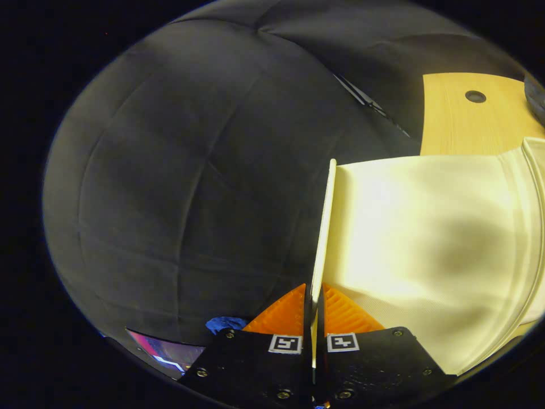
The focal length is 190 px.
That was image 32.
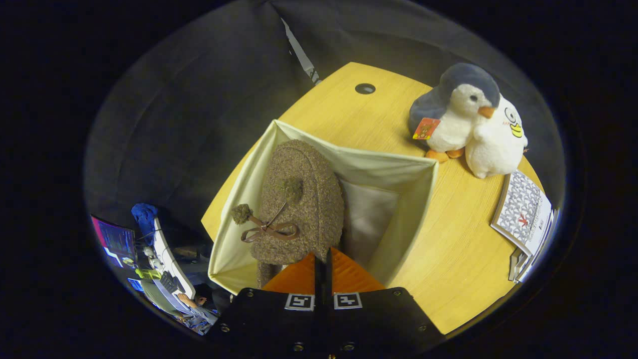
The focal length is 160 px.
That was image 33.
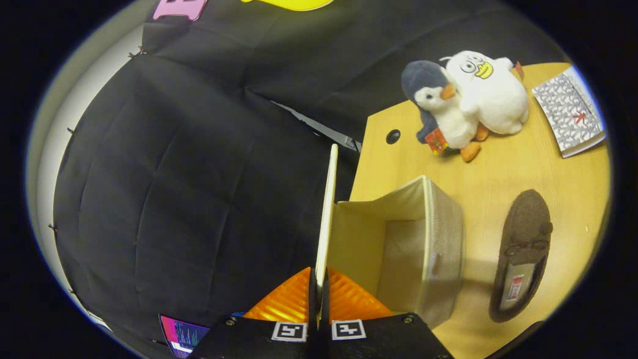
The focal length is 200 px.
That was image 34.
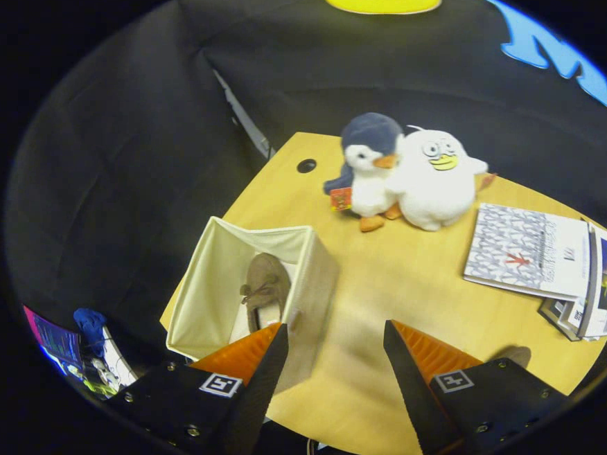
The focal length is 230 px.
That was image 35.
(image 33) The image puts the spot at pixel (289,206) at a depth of 14.6 centimeters.
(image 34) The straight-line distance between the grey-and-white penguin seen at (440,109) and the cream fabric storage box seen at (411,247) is 31.3 centimeters.
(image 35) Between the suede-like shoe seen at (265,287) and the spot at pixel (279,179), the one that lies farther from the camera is the spot at pixel (279,179).
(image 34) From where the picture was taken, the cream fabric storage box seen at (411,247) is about 36.5 centimeters away.
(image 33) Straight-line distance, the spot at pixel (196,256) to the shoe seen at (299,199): 126.2 centimeters.
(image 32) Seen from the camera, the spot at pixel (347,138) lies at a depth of 58.5 centimeters.
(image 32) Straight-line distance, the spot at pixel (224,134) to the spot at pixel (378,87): 59.8 centimeters.
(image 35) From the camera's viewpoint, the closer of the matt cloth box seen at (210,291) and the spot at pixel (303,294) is the spot at pixel (303,294).
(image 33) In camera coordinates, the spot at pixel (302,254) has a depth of 12.2 centimeters.
